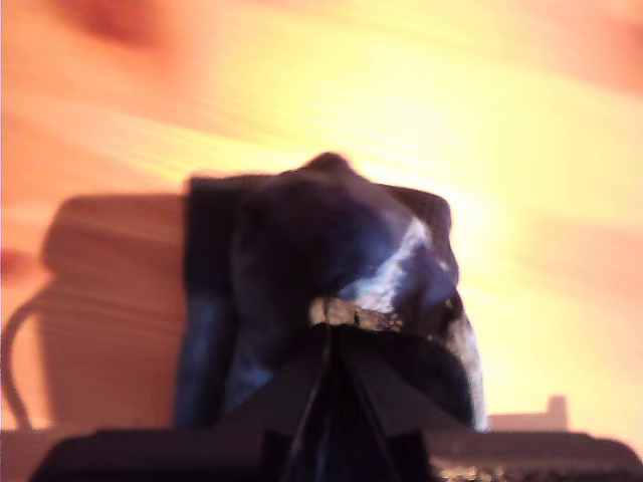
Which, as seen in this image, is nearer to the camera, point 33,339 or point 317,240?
point 317,240

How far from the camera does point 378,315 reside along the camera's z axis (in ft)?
0.367

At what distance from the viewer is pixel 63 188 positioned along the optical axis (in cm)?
14.1

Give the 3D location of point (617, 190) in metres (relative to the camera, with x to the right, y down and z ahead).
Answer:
(0.097, -0.017, 0.154)

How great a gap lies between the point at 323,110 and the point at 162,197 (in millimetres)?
58

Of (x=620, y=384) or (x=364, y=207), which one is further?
(x=620, y=384)

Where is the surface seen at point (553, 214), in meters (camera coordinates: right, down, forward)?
(0.074, -0.009, 0.152)

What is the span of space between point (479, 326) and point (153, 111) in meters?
0.124

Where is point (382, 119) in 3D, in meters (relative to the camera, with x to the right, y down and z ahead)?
(0.018, -0.040, 0.151)

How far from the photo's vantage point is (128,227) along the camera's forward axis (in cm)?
14.1

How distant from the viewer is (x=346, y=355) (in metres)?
0.109

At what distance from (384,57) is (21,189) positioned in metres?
0.122

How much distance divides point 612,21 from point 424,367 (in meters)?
0.142

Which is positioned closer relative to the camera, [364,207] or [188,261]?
[364,207]

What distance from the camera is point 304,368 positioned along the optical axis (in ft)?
0.334

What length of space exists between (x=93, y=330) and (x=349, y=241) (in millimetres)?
83

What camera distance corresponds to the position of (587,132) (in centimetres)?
15.6

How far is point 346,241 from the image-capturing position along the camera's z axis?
11.2 cm

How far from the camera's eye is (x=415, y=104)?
0.153 metres

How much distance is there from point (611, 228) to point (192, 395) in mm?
143

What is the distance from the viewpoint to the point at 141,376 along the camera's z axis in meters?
0.136
